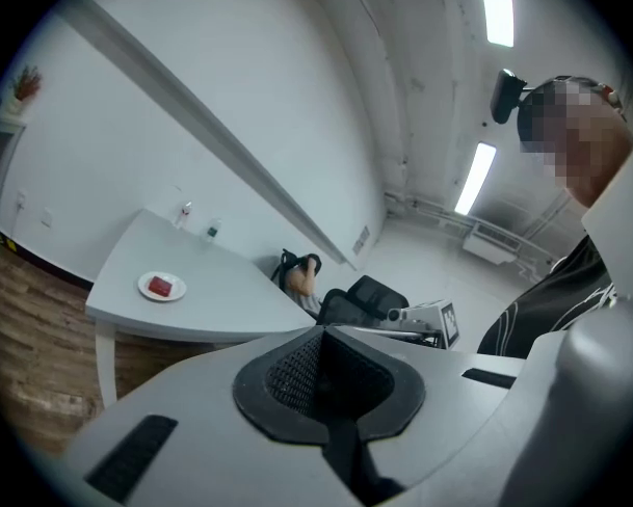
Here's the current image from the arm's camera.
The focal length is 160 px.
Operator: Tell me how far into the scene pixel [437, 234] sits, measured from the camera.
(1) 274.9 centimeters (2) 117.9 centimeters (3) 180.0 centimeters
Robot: 1
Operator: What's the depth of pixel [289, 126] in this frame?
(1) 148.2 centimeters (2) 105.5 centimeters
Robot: 2
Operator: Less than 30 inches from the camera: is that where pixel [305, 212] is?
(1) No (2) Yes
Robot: 1
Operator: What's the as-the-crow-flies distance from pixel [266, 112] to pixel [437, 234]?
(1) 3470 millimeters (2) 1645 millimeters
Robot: 1
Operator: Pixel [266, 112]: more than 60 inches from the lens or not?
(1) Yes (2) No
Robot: 2
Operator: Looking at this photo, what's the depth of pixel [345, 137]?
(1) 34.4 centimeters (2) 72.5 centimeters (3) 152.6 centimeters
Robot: 3
